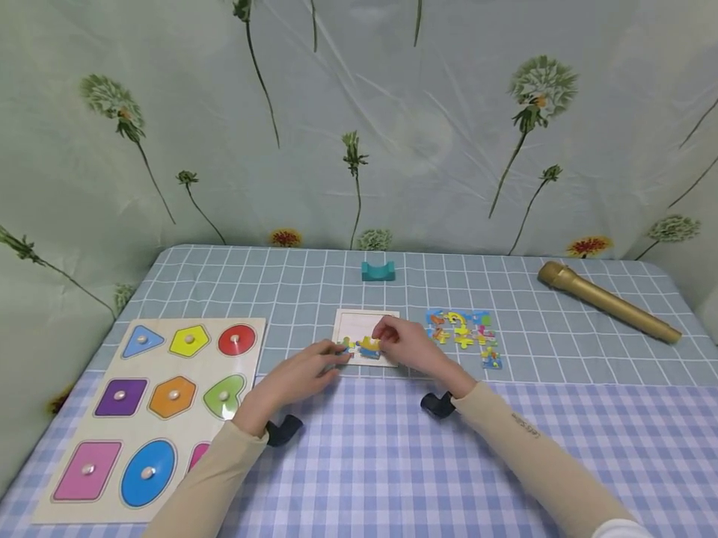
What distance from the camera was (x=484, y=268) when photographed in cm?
68.1

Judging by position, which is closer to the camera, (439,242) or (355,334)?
(355,334)

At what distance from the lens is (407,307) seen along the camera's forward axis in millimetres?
617

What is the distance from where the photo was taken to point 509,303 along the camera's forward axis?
0.620 metres

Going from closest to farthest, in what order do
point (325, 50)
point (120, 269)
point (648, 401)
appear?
point (325, 50) < point (648, 401) < point (120, 269)

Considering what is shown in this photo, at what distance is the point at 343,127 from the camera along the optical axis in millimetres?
527

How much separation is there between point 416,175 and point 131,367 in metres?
0.569

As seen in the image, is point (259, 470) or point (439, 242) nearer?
point (259, 470)

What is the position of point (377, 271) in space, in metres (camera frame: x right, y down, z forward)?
(0.035, 0.005, 0.651)

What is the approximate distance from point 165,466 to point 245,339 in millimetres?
204

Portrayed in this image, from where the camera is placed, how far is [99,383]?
537 mm

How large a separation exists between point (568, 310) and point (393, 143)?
44.1cm

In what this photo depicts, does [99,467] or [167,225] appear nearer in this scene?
[99,467]

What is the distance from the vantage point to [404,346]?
0.480m

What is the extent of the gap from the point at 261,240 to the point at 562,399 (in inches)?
25.23

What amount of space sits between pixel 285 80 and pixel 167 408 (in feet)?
1.749

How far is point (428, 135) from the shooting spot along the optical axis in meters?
0.543

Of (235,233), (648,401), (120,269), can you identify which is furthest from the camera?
(235,233)

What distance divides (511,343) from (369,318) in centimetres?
24.0

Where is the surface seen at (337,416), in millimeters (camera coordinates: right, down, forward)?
(-30, 233, 499)

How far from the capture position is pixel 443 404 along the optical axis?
45.9 centimetres

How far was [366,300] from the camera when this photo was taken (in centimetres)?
63.2

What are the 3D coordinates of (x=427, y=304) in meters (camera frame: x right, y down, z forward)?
(0.124, 0.071, 0.623)
